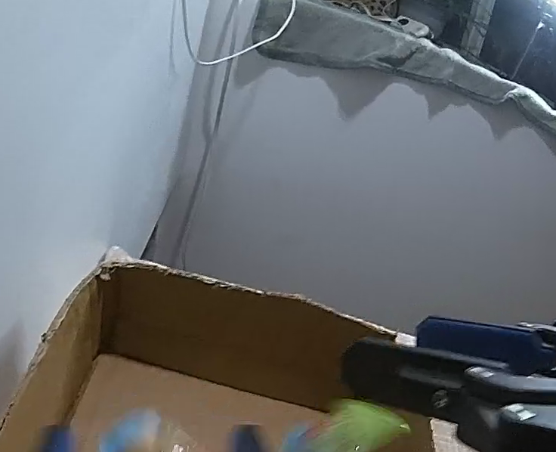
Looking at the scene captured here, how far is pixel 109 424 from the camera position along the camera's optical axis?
0.196 m

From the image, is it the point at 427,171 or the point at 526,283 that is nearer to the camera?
the point at 427,171

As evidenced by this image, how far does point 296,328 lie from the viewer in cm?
23.3

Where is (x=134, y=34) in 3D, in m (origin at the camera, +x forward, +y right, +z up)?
(0.283, -0.086, 0.131)

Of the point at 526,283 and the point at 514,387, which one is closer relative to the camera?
the point at 514,387

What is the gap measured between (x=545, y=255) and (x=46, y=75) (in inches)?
33.89

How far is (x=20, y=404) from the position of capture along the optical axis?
13.6 centimetres

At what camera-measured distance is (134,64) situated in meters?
0.302

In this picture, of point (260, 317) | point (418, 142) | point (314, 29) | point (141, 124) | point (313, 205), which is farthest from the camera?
point (313, 205)

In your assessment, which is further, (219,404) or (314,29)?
(314,29)

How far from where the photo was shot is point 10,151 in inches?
5.89

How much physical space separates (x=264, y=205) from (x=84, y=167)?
520 mm

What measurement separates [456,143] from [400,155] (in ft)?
0.318

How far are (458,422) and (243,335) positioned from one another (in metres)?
0.147

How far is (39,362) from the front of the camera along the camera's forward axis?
0.152 m

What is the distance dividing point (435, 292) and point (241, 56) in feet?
1.706

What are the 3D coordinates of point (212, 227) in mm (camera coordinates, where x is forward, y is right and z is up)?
(783, -110, -3)

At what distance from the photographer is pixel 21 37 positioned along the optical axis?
13.5 centimetres

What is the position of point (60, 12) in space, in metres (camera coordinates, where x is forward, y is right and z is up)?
(0.162, -0.081, 0.092)

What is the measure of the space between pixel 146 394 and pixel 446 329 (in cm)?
15.0

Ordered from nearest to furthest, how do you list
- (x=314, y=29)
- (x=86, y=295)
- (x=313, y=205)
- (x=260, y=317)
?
(x=86, y=295) → (x=260, y=317) → (x=314, y=29) → (x=313, y=205)

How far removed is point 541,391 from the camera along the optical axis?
91 millimetres

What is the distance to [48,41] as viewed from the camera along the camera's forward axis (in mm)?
160
